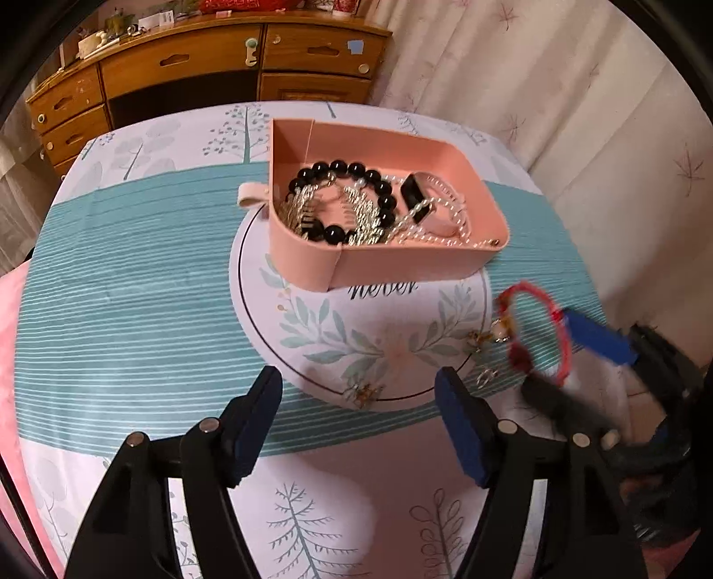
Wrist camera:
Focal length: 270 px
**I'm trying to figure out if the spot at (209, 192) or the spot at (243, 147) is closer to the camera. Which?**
The spot at (209, 192).

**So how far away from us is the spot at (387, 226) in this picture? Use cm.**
~19.6 cm.

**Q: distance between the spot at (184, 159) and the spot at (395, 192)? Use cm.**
~20.3 cm.

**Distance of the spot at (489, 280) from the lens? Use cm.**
~22.1 cm.

